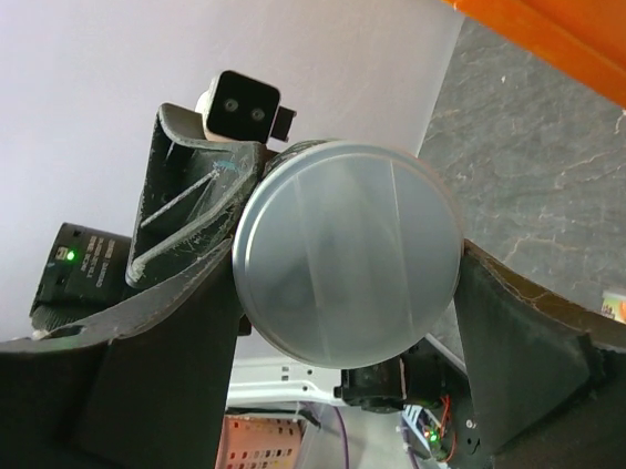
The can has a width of 0.064 meters.
